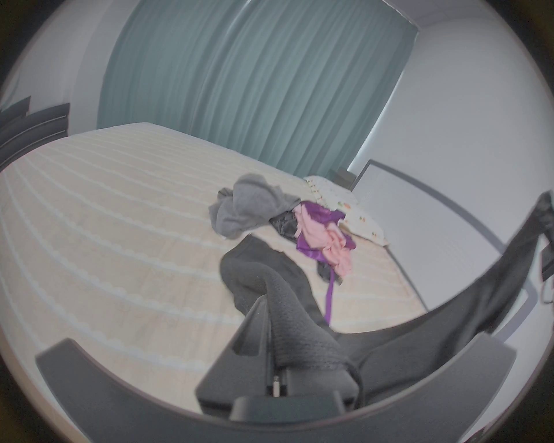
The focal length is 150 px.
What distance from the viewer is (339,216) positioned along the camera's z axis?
46.3 cm

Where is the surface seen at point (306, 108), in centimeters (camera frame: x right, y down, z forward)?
(28.5, -107.3, 119.5)

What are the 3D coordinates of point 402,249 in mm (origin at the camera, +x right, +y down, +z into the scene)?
(685, 151, 657)

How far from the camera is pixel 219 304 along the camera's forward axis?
0.728 feet

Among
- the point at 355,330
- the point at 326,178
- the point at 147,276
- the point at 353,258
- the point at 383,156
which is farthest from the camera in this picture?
the point at 326,178

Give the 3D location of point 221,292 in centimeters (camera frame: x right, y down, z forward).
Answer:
(-9.7, 12.6, 24.0)

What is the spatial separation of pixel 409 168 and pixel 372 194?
33.1 centimetres

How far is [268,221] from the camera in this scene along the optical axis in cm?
47.1

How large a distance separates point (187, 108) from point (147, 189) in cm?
140.9

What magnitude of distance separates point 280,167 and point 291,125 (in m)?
0.443

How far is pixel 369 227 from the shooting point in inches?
29.33

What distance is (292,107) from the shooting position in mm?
1188

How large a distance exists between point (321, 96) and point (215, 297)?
1666mm

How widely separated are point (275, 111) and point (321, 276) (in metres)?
1.450

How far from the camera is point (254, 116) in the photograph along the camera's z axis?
1238 mm

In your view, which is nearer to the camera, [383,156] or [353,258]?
[353,258]

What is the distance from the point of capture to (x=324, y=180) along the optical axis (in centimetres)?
110.9

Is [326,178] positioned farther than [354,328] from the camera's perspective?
Yes

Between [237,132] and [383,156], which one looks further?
[237,132]

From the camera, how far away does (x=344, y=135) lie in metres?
1.337

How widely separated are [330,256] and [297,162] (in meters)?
1.292

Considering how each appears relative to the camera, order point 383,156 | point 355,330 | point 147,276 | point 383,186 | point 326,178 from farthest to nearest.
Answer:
1. point 326,178
2. point 383,156
3. point 383,186
4. point 355,330
5. point 147,276

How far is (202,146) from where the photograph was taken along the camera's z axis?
848mm
